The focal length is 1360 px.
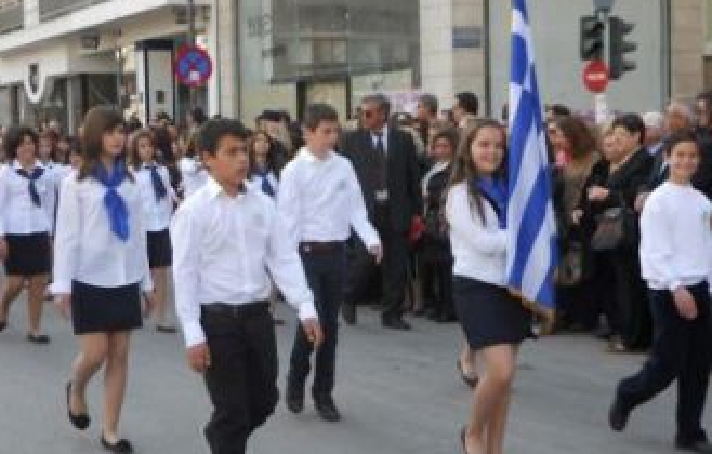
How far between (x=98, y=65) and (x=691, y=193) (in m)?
30.3

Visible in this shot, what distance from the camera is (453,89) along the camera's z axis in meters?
20.1

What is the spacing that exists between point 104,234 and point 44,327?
5623mm

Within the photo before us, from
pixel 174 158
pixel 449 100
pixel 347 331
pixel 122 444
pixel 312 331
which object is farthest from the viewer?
pixel 449 100

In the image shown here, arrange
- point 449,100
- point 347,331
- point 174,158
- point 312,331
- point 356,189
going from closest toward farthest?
point 312,331
point 356,189
point 347,331
point 174,158
point 449,100

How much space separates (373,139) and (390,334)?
6.01 ft

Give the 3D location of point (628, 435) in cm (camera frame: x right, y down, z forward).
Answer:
(155, 119, 774)

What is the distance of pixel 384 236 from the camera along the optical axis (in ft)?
41.3

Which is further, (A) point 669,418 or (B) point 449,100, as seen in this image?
(B) point 449,100

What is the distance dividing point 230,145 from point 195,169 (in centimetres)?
763

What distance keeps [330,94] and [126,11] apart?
829cm

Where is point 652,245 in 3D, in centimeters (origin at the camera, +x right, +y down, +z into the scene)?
(157, 10, 716)

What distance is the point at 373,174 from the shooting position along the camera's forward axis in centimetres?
1257

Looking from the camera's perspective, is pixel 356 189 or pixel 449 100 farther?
pixel 449 100

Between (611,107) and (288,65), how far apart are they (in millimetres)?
7053

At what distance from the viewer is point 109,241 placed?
778cm

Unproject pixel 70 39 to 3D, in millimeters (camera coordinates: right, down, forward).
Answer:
(-7654, -5027, 36853)

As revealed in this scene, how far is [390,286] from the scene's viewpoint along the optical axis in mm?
12417

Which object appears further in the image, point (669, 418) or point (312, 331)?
point (669, 418)

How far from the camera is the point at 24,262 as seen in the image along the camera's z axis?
12648mm

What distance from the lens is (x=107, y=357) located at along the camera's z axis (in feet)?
25.6

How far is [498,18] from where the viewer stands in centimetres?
2047

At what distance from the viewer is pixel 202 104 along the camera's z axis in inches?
1171
